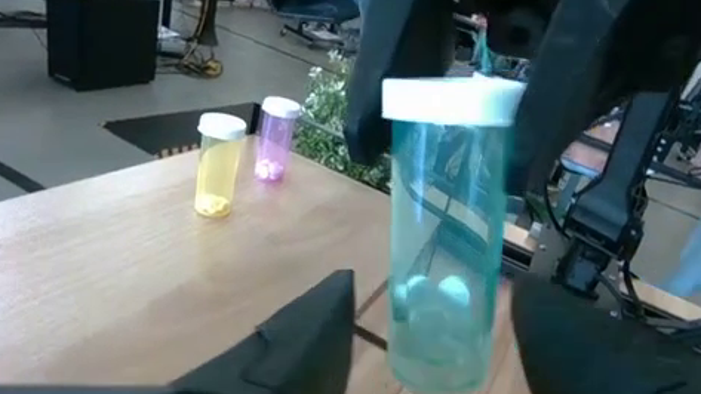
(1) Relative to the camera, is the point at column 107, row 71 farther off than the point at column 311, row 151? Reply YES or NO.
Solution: YES.
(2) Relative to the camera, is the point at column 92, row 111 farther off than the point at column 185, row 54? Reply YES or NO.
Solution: NO.
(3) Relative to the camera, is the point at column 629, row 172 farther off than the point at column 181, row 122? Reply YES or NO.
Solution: NO.
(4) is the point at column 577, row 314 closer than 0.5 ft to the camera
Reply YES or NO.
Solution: YES.
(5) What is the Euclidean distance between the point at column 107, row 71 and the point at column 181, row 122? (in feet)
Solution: 2.0 ft.
